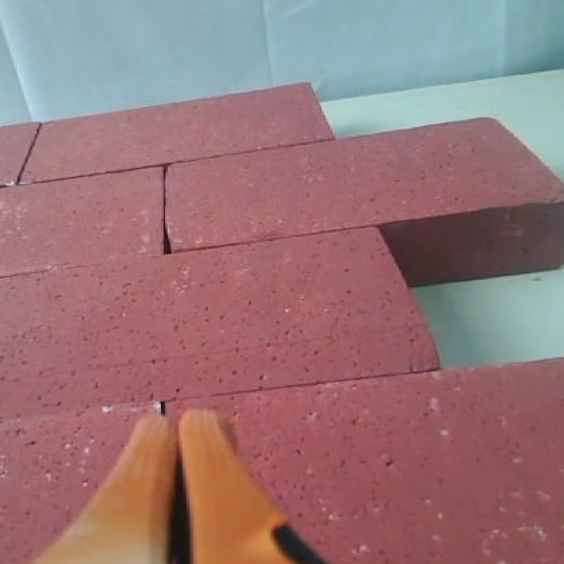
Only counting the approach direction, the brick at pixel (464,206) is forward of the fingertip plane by 28 cm.
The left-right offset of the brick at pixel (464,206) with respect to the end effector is 17 cm to the right.
